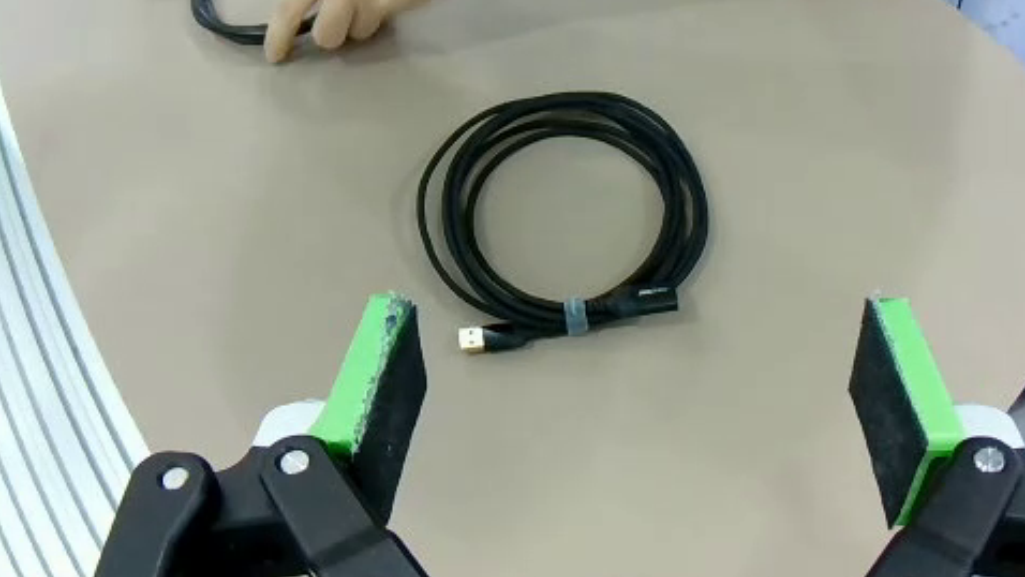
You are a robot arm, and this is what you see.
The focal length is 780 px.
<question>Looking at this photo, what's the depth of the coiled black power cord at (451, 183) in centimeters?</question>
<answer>43.1</answer>
